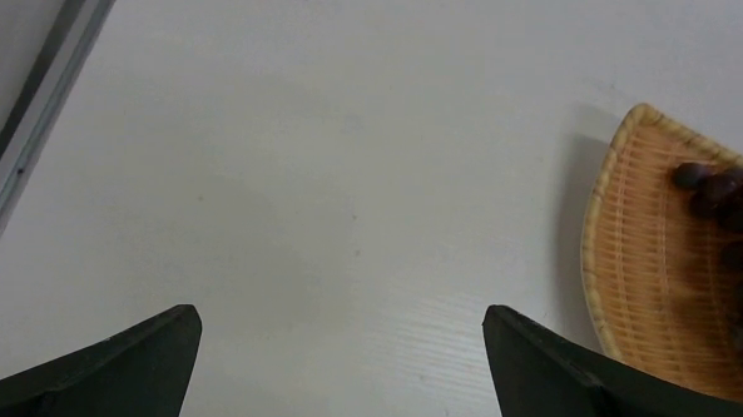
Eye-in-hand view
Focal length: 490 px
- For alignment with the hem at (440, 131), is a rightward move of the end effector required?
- No hem visible.
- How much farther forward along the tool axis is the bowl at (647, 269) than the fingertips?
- 0.124 m.
